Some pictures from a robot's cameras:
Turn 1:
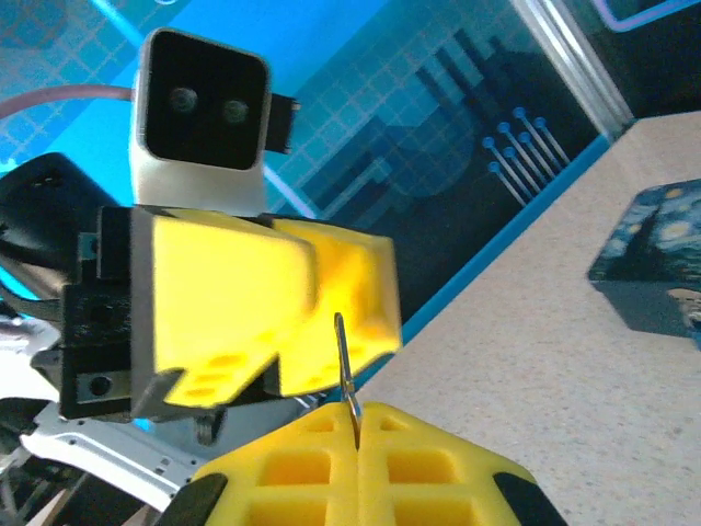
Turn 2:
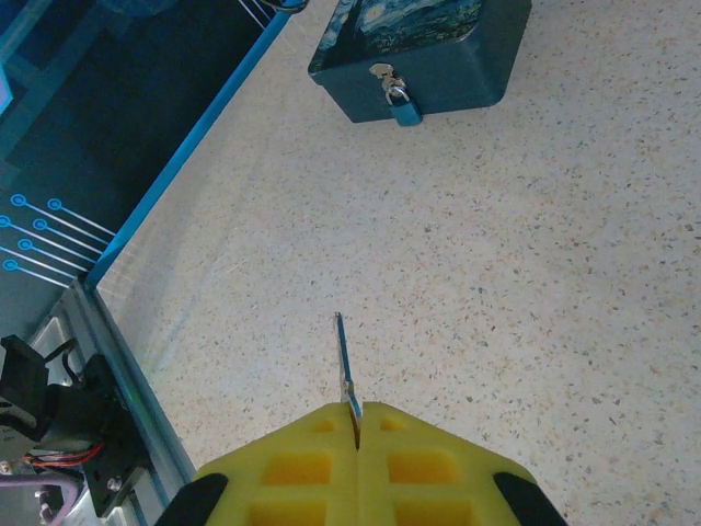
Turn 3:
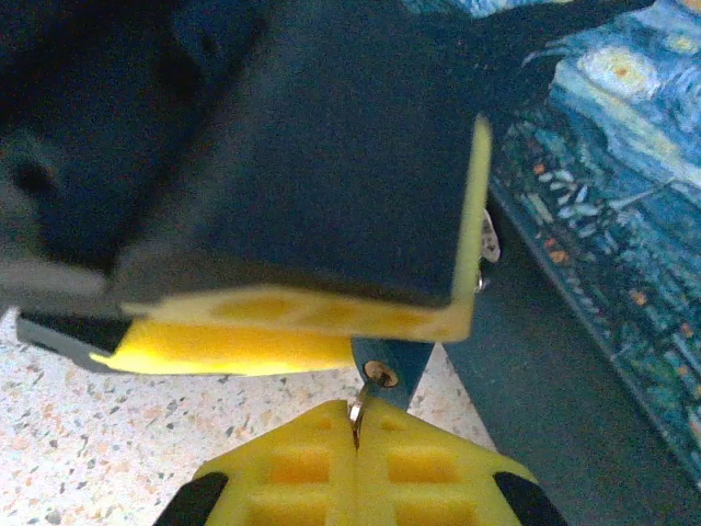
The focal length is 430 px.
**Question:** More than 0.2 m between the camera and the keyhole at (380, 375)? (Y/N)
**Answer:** N

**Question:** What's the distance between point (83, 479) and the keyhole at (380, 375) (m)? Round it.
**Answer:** 0.10 m

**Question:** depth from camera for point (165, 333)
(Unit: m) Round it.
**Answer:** 0.08 m

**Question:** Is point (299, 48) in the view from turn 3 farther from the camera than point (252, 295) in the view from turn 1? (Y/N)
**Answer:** N

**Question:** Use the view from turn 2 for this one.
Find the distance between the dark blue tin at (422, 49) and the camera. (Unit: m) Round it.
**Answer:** 0.33 m

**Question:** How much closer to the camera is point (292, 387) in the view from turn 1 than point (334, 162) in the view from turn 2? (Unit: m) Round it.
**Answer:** 0.32 m

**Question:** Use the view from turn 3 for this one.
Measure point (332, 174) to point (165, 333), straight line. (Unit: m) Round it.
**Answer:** 0.05 m

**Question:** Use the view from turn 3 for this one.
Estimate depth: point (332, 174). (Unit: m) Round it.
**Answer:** 0.04 m

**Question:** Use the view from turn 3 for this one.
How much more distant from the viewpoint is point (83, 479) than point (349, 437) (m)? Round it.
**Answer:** 0.05 m

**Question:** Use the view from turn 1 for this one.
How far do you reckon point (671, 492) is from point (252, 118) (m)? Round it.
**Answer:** 0.37 m

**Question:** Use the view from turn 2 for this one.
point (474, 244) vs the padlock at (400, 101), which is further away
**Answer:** the padlock at (400, 101)

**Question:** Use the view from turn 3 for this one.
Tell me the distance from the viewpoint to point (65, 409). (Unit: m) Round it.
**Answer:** 0.14 m

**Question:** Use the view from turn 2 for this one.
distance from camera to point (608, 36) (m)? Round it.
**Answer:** 0.33 m

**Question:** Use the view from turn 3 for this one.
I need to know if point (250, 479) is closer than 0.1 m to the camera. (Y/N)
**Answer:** Y

